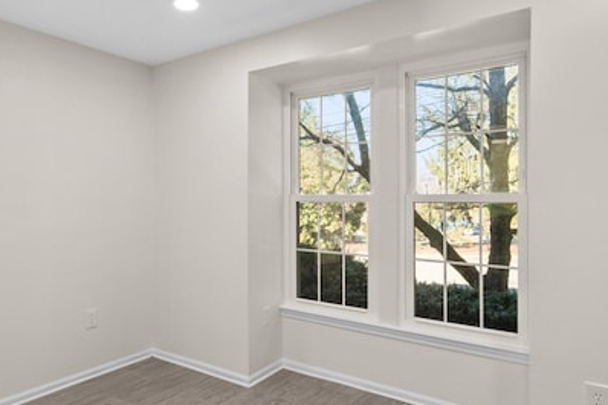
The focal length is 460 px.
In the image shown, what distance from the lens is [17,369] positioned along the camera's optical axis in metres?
2.69

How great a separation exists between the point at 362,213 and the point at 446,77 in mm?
1010

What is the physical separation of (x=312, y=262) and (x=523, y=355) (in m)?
1.41

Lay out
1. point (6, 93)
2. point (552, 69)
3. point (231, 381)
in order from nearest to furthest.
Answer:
point (552, 69) → point (6, 93) → point (231, 381)

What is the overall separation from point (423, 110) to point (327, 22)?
82cm

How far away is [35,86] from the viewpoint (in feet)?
9.04

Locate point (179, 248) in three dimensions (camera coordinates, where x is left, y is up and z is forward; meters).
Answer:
(0.98, -0.35, 3.50)

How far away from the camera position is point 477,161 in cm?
284

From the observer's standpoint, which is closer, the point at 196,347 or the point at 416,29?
the point at 416,29

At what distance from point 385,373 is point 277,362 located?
81 centimetres

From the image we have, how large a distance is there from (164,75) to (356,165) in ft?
5.55

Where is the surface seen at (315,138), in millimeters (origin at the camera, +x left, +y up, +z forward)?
(-67, 477, 3405)

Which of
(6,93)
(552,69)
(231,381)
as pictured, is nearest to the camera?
(552,69)

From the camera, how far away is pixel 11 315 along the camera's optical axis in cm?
265

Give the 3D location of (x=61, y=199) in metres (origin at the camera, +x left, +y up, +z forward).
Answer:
(1.65, 0.02, 2.94)

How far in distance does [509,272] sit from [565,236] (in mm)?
651

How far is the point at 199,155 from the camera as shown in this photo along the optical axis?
11.0ft

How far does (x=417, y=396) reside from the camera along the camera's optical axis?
2.91 metres

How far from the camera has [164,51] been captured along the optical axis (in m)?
3.26

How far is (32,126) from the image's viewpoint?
108 inches

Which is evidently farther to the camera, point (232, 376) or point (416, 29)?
point (232, 376)

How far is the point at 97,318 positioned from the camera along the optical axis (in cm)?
319

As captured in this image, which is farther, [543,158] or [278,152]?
[278,152]
